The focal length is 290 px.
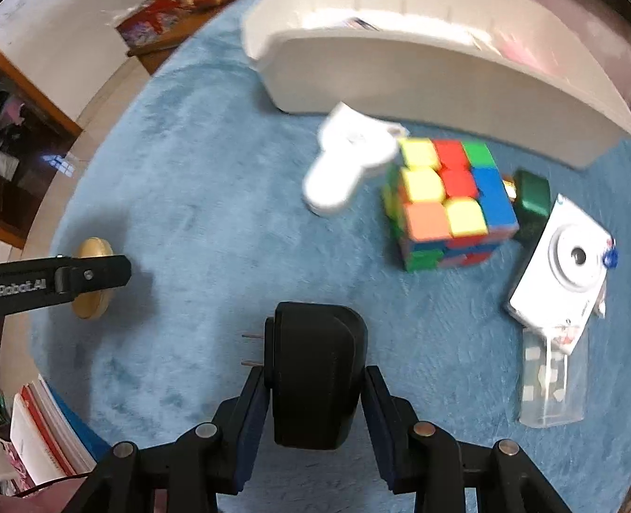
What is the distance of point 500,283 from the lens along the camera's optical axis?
18.0cm

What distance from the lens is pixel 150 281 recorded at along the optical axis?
21.3 cm

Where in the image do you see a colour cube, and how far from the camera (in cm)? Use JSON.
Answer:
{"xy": [447, 202], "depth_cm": 14.4}

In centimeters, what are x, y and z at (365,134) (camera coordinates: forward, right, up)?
(22.0, 4.0, 10.1)

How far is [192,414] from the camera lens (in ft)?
0.57

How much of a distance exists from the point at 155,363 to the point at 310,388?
0.16m

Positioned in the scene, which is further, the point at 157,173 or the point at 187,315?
the point at 157,173

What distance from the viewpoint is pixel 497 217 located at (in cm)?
13.4

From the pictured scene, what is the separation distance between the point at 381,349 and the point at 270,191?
0.472 feet

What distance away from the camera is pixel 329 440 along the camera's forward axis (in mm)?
99

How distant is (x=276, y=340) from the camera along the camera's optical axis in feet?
0.34

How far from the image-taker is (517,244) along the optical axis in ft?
0.62

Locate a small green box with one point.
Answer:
(531, 193)

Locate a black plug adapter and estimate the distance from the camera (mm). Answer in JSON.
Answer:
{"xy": [311, 371], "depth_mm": 99}

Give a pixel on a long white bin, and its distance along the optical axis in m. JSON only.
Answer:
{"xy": [428, 62], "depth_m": 0.160}

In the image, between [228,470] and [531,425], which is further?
[531,425]

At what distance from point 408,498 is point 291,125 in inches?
12.39

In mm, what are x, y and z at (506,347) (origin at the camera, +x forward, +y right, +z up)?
(165, 137, -59)

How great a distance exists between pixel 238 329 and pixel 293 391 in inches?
4.06

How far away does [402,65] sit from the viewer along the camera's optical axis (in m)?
0.17

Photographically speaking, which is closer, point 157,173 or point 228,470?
point 228,470
